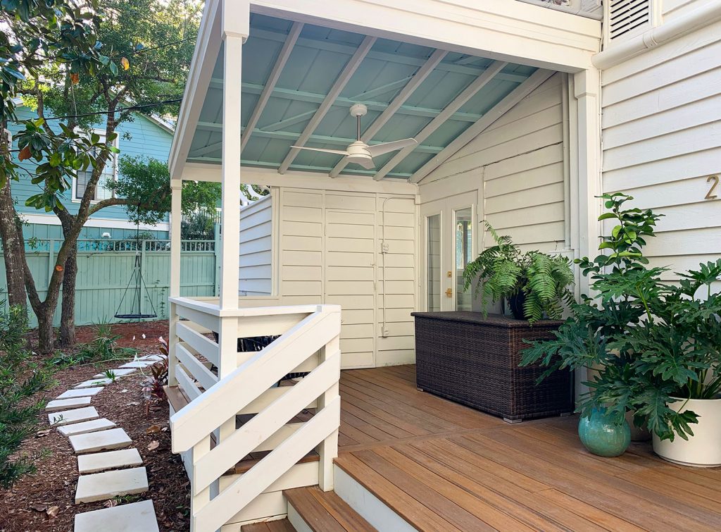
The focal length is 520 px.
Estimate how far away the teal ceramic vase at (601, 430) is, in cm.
269.9
